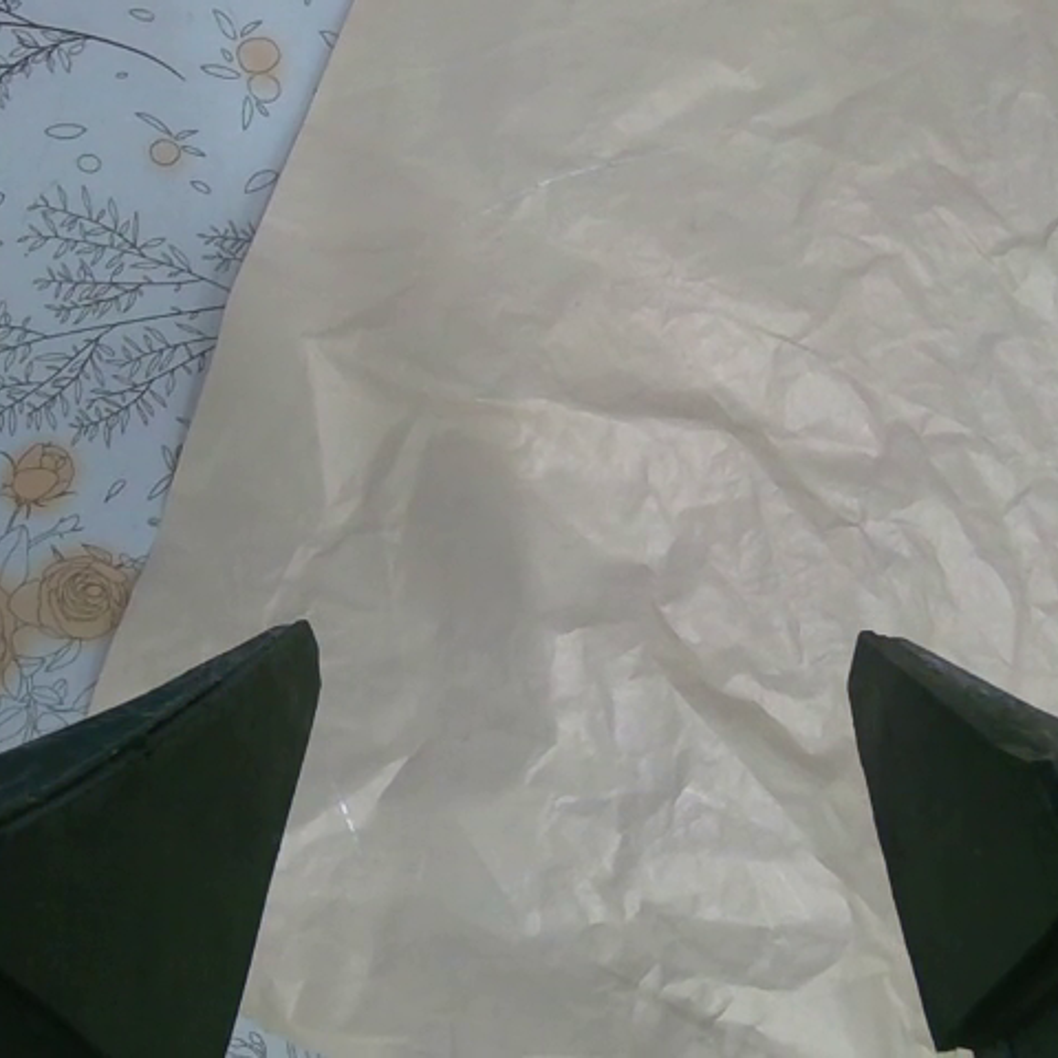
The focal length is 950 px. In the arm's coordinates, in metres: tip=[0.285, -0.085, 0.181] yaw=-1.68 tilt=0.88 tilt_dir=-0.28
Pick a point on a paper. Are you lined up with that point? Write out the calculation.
Paper: pixel (953, 325)
Spot straight below the gripper: (493, 593)
Gap right in the picture ≈ 0.165 m
Gap up in the picture ≈ 0.094 m
Picture right, in the arm's axes = (cos(yaw), sin(yaw)) = (cos(-1.68), sin(-1.68)) = (-0.109, -0.994)
Picture up, in the arm's axes = (-sin(yaw), cos(yaw)) = (0.994, -0.109)
Move = gap right × picture right + gap up × picture up = 0.165 × (-0.109, -0.994) + 0.094 × (0.994, -0.109) = (0.075, -0.174) m
Goal = tip + move = (0.285, -0.085) + (0.075, -0.174) = (0.360, -0.259) m
Length of the move = √(0.075² + (-0.174)²) = 0.189 m
Lined up (within 0.02 m)? 0.189 ≥ 0.02, so no
